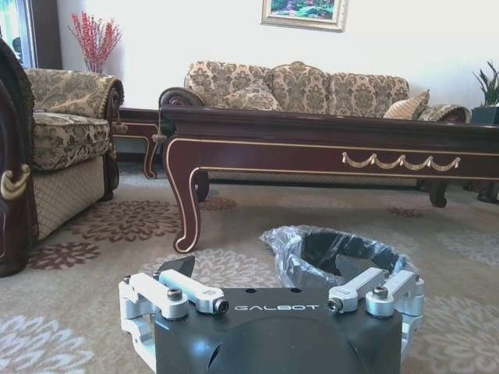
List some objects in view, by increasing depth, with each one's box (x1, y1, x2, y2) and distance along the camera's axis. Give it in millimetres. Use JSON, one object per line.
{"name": "black trash bin", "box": [260, 226, 419, 288], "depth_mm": 626}
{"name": "dark wood coffee table", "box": [161, 105, 499, 252], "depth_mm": 1019}
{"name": "patterned cushion", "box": [32, 112, 111, 170], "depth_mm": 1029}
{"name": "patterned armchair", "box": [0, 39, 123, 277], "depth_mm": 1040}
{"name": "patterned cushion", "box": [26, 69, 122, 118], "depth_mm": 1480}
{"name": "wooden side table", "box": [113, 108, 161, 178], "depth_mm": 2174}
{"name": "patterned cushion", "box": [417, 104, 471, 123], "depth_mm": 2298}
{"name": "patterned cushion", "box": [384, 90, 430, 120], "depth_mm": 2464}
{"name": "patterned cushion", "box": [224, 81, 282, 111], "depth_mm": 2545}
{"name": "patterned cushion", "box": [184, 61, 270, 108], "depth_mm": 2633}
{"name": "red flower branch", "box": [69, 12, 122, 72], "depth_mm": 2658}
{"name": "patterned cushion", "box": [271, 62, 330, 114], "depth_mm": 2742}
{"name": "patterned sofa", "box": [159, 61, 470, 185], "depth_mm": 2742}
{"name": "patterned cushion", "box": [329, 73, 409, 118], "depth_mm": 2771}
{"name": "framed painting", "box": [262, 0, 348, 32], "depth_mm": 2899}

